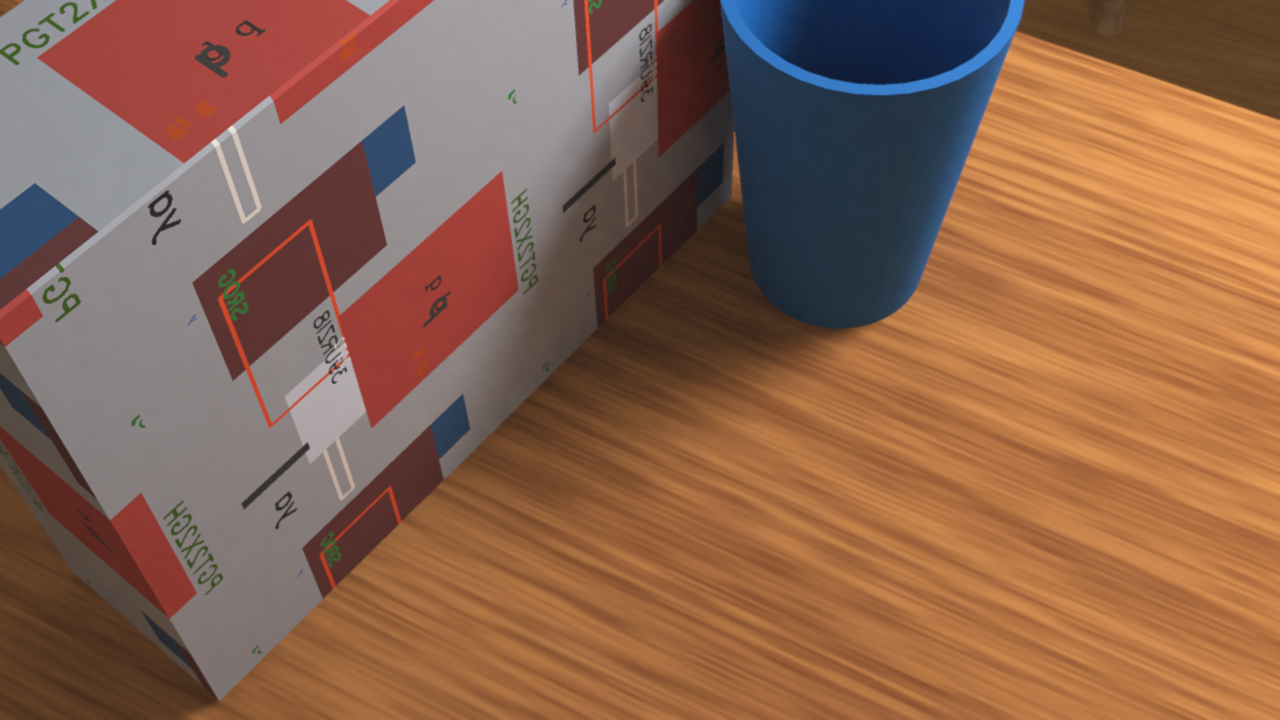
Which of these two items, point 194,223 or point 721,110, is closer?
point 194,223

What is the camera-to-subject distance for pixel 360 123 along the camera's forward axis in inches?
12.43

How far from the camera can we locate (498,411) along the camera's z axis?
1.420ft

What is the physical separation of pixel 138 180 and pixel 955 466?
23.0 cm

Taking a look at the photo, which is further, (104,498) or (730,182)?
(730,182)

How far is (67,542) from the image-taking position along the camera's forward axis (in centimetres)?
38.5

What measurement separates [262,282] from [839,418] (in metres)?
0.176

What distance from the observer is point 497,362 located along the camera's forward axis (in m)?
0.417

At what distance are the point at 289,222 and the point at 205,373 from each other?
3.4cm

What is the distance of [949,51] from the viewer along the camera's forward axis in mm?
418

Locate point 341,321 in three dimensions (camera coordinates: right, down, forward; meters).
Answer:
(-0.063, -0.008, 0.348)

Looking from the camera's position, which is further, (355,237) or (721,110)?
(721,110)

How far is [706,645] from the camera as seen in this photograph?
1.321ft

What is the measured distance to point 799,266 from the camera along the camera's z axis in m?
0.431

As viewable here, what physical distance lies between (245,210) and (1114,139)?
28.5 cm

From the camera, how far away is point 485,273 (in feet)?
1.269

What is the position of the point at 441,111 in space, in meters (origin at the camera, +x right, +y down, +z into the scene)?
(-0.040, -0.050, 0.335)
